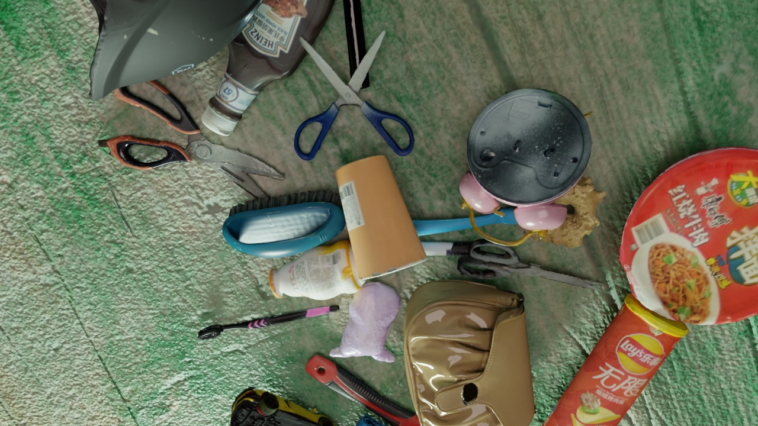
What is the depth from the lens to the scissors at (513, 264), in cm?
61.6
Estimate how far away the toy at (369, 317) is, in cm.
66.1
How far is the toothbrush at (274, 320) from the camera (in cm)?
68.5
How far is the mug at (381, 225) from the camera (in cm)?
59.0
